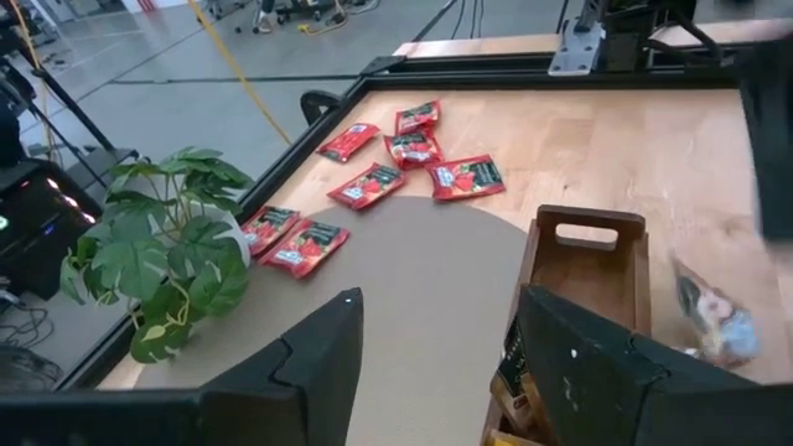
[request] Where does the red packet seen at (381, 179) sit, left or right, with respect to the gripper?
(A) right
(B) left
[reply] (B)
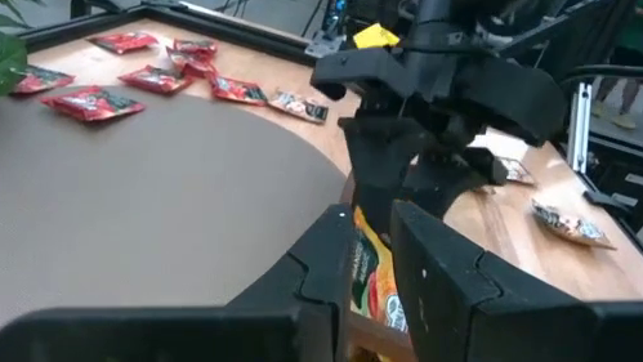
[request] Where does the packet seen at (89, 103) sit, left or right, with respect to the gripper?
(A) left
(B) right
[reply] (A)
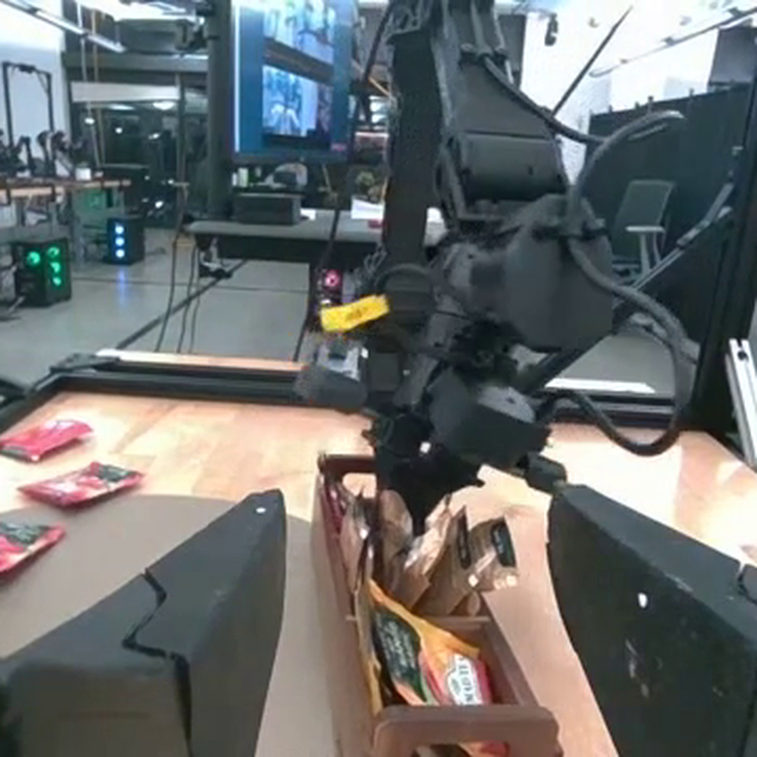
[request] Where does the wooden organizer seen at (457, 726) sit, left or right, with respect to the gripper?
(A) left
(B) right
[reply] (B)
